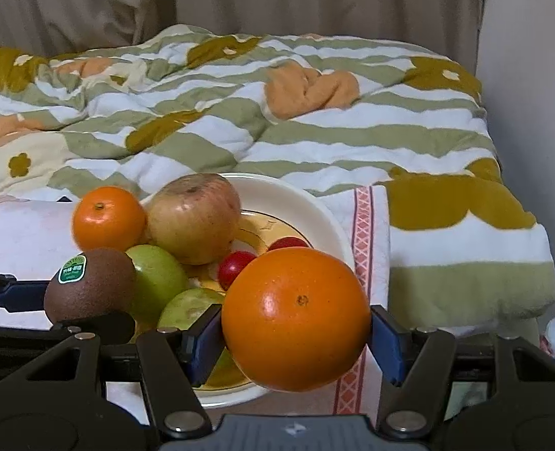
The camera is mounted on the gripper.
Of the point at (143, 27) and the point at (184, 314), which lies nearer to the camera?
point at (184, 314)
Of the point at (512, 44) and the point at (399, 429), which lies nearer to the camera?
point at (399, 429)
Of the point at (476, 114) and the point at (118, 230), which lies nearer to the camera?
point at (118, 230)
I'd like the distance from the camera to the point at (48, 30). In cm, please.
120.7
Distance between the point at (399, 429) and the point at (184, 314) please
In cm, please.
17.5
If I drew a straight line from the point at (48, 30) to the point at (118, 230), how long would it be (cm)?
151.4
